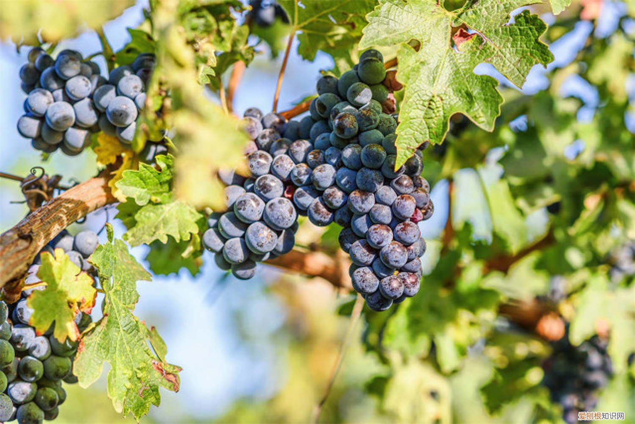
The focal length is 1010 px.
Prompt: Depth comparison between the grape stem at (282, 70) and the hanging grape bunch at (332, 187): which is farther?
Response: the grape stem

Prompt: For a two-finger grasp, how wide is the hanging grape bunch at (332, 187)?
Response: roughly 12.3 centimetres

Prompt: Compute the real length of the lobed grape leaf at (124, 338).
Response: roughly 9.5 centimetres

